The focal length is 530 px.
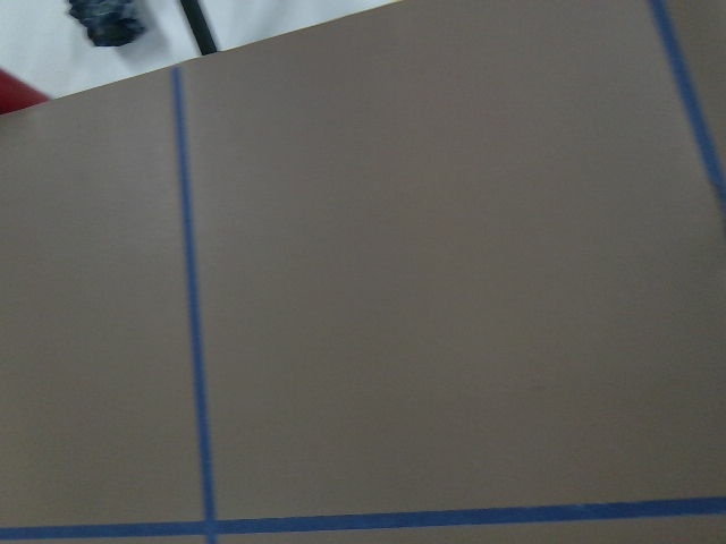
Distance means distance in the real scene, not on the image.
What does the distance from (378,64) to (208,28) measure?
21.2 centimetres

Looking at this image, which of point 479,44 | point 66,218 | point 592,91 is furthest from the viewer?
point 66,218

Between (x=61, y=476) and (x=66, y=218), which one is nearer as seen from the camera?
(x=61, y=476)

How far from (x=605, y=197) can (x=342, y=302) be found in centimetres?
20.3

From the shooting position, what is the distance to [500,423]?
0.361 metres

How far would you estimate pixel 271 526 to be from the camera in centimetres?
38.8

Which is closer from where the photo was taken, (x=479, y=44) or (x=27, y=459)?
(x=479, y=44)

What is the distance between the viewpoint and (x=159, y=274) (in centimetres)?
44.9

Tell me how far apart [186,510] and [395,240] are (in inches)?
10.36

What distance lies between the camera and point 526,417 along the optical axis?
0.357 metres

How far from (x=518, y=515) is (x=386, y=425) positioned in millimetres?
105

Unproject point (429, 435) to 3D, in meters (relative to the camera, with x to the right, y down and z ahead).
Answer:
(0.046, 0.113, 0.371)

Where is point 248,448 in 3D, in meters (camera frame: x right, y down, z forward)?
(-0.087, 0.132, 0.403)

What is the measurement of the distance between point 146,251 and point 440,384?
27.4cm

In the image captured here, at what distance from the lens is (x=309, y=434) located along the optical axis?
15.48 inches

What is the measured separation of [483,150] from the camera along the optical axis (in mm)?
397

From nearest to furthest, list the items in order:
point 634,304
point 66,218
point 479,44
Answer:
point 634,304, point 479,44, point 66,218

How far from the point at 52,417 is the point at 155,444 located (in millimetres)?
105

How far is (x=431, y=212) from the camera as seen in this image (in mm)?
399

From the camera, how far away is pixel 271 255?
0.426m

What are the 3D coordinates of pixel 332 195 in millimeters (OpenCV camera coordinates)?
(-24, -64, 422)

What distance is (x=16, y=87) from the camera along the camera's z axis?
0.556 m

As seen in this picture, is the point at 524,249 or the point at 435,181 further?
the point at 435,181
